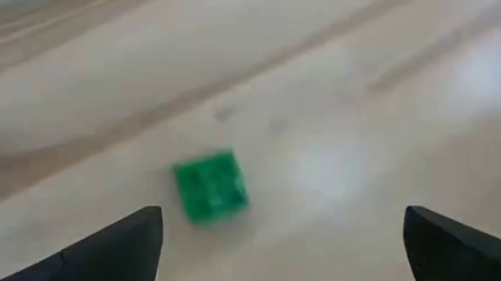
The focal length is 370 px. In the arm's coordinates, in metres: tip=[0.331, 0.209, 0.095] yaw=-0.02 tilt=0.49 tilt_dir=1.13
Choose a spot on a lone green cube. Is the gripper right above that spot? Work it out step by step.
Lone green cube: at (213, 187)
Where the gripper would land: (237, 212)
Gap right in the picture ≈ -0.013 m
Gap up in the picture ≈ 0.014 m
Picture right, in the arm's axes = (cos(yaw), sin(yaw)) = (cos(-0.02), sin(-0.02)) = (1.000, -0.020)
Picture up, in the arm's axes = (-sin(yaw), cos(yaw)) = (0.020, 1.000)
Move = gap right × picture right + gap up × picture up = -0.013 × (1.000, -0.020) + 0.014 × (0.020, 1.000) = (-0.013, 0.014) m
Target = tip + move = (0.331, 0.209) + (-0.013, 0.014) = (0.318, 0.223) m
Distance to move = √((-0.013)² + 0.014²) = 0.019 m
Lined up (within 0.02 m)? 0.019 < 0.02, so yes
